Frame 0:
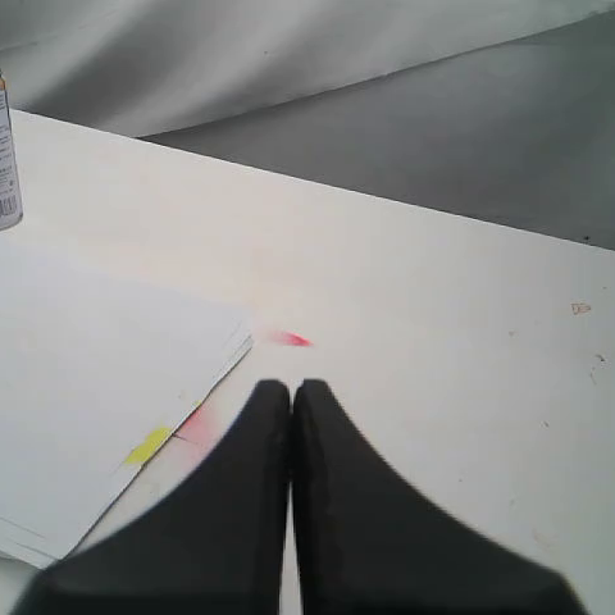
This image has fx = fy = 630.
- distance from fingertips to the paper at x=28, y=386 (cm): 32.3
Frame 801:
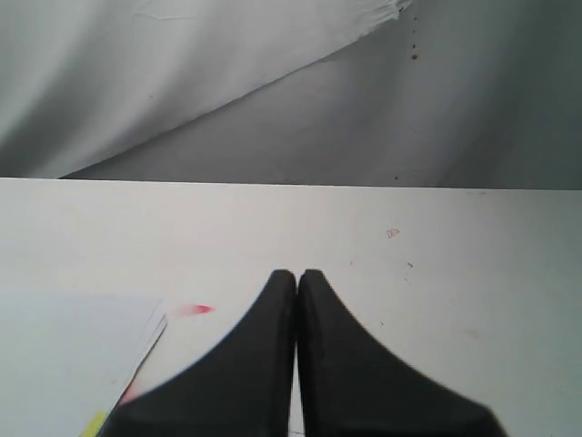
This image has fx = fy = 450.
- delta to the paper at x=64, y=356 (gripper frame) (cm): left by 19.6, down by 19.2 and forward by 22.5
